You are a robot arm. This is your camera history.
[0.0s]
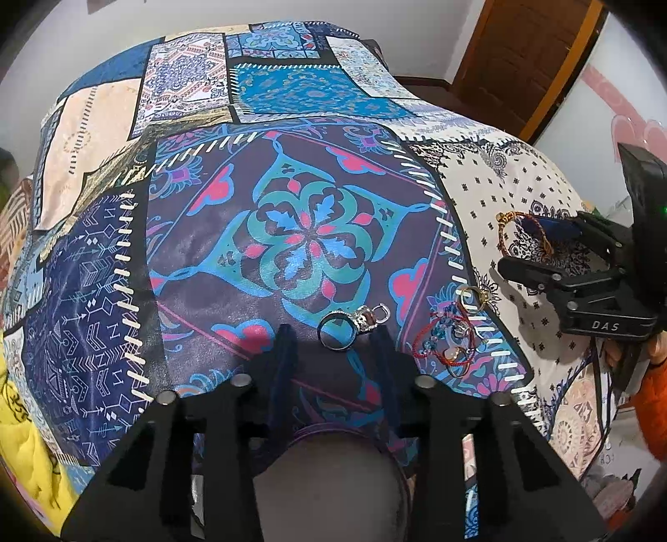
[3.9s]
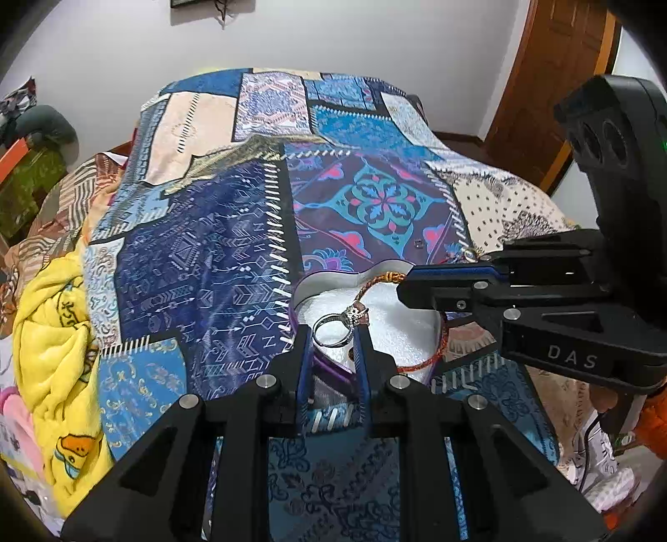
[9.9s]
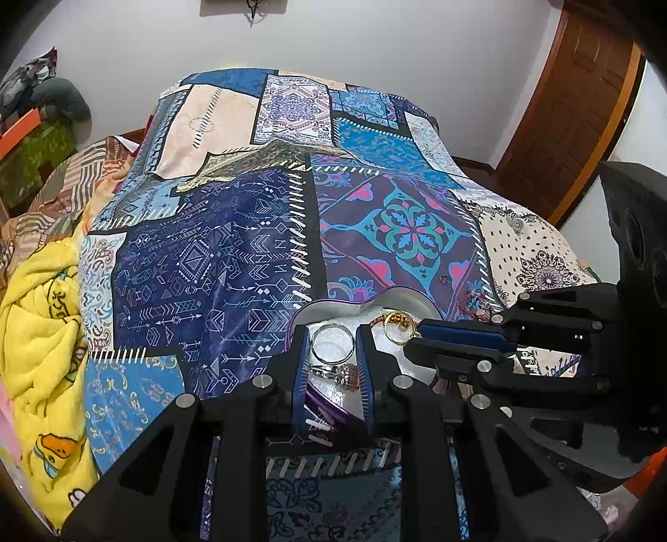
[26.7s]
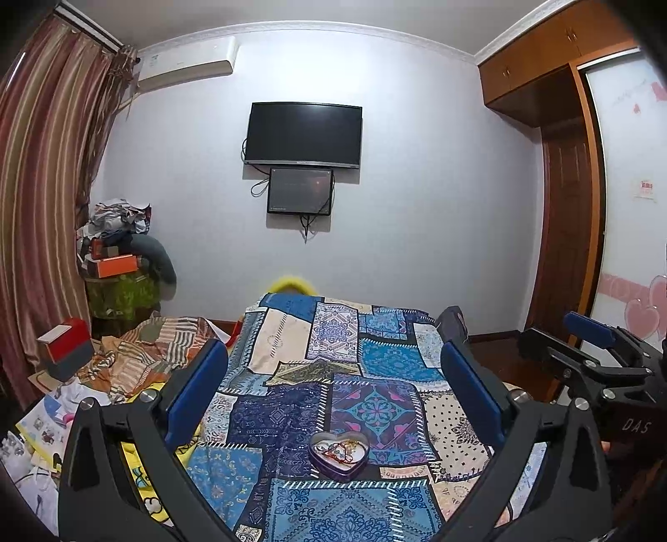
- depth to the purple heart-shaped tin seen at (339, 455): 32.4 cm
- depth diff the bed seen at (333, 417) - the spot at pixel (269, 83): -96.5 cm
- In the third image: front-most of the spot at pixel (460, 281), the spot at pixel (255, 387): the spot at pixel (255, 387)
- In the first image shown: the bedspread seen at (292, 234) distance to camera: 13.4 cm
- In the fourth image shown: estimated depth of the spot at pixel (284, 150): 145.1 cm
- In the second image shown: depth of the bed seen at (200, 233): 20.1 cm
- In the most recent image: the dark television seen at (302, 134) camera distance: 144.3 cm
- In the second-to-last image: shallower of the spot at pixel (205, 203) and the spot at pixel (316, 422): the spot at pixel (316, 422)
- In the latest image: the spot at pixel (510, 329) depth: 196.3 cm
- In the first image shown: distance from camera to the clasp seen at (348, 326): 12.9 cm
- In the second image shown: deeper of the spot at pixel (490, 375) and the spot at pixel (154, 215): the spot at pixel (154, 215)
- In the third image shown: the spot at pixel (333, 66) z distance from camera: 103.6 cm
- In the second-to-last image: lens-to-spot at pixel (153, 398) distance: 15.1 cm
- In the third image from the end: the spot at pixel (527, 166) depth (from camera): 141.4 cm
